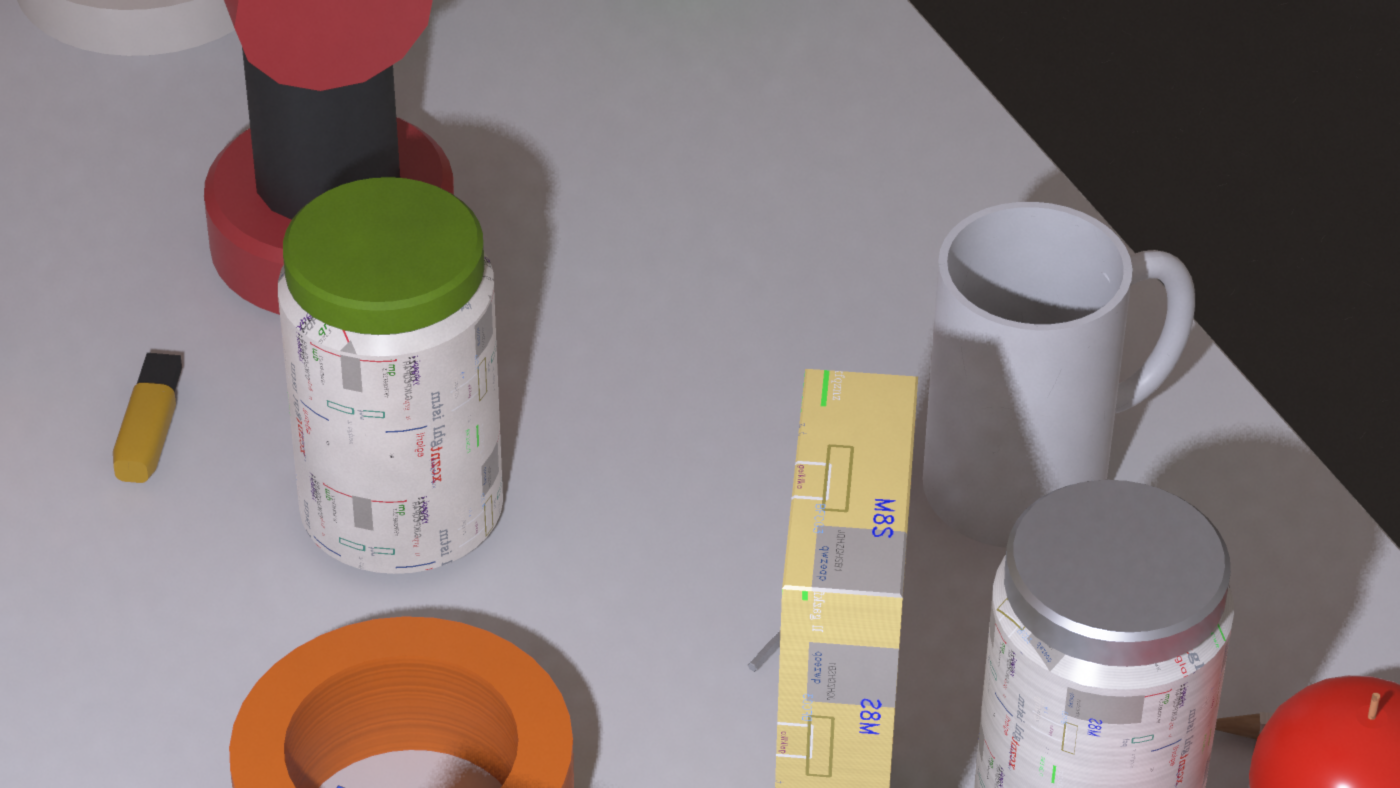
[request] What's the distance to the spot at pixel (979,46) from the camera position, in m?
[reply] 3.02
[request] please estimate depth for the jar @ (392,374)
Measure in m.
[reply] 1.21
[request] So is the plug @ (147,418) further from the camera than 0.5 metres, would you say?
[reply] yes
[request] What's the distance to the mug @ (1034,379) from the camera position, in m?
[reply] 1.23
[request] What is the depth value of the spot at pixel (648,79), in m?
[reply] 1.49
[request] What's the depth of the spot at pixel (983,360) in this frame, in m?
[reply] 1.24
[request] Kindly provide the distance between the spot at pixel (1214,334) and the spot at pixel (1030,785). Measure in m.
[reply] 1.68
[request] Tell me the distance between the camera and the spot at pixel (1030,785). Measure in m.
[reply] 1.12
